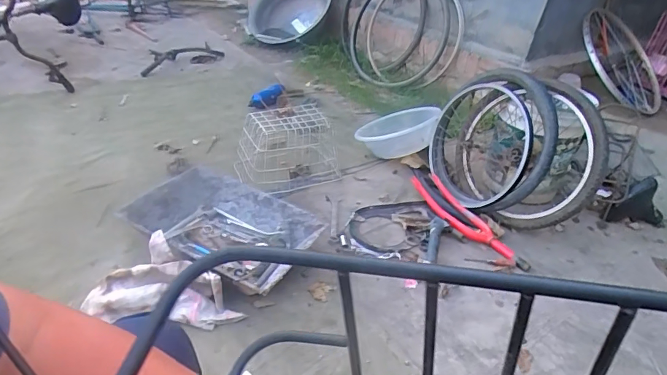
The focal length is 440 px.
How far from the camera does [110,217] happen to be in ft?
4.20

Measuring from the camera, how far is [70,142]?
5.298 ft

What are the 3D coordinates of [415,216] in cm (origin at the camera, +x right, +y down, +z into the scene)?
(25.9, 9.3, 138.1)

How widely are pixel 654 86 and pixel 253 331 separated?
2063 millimetres

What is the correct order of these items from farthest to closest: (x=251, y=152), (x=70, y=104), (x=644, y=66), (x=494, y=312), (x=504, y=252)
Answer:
(x=644, y=66) → (x=70, y=104) → (x=251, y=152) → (x=504, y=252) → (x=494, y=312)

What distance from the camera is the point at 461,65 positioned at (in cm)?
191.8

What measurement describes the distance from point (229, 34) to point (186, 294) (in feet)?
6.65

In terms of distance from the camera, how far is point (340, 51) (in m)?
2.27

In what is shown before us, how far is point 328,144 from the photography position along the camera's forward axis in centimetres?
162.2

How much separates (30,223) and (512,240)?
1.41 m

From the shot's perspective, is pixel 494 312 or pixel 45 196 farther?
pixel 45 196

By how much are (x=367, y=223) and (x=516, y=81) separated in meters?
0.63

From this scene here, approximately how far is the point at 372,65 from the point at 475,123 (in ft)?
3.61

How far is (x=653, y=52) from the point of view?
2.16 m

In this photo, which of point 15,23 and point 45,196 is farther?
point 15,23

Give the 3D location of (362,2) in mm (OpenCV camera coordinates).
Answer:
(144, -904, 2136)

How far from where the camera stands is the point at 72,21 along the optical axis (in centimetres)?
229.2

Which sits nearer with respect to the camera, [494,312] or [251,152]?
[494,312]

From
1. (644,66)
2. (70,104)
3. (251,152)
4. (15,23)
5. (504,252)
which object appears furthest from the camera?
(15,23)

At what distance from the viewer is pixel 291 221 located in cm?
124.2

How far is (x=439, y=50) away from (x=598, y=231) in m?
1.04

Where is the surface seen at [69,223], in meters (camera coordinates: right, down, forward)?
(-0.757, 0.104, 1.250)

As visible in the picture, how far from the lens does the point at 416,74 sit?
6.857 ft
